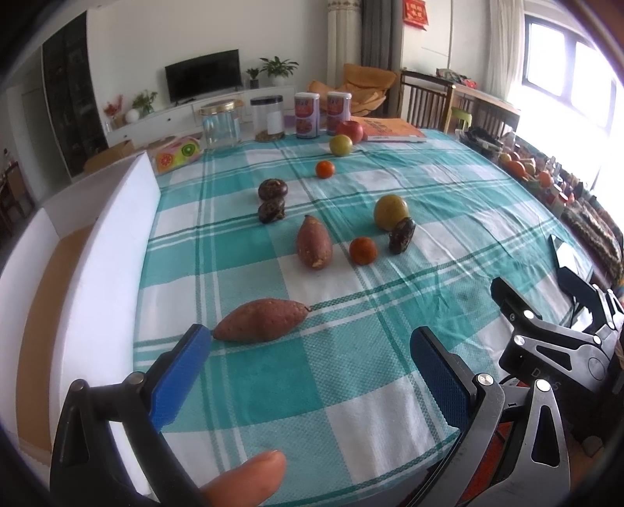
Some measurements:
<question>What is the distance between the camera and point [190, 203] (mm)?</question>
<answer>371</answer>
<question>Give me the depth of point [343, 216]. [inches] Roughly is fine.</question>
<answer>13</answer>
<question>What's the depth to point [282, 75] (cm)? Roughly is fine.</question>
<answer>215</answer>
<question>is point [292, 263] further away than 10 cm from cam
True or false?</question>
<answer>true</answer>
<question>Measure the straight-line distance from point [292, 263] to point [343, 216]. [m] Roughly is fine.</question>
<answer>0.11</answer>
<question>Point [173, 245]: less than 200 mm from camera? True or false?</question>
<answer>false</answer>
